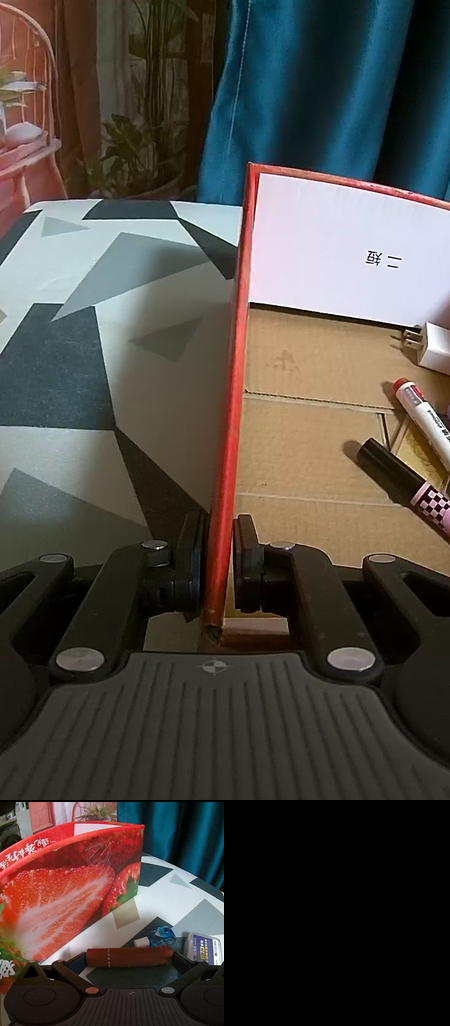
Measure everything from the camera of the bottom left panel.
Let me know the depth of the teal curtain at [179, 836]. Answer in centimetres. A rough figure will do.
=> 33 centimetres.
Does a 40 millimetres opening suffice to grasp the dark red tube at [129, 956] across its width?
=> Yes.
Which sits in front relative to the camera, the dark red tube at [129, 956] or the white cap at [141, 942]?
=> The dark red tube.
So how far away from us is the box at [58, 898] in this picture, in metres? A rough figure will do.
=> 0.12 metres.
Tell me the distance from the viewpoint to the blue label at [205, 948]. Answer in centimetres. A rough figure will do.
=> 15 centimetres.
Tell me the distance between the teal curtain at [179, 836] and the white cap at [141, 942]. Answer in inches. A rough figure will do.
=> 15 inches.
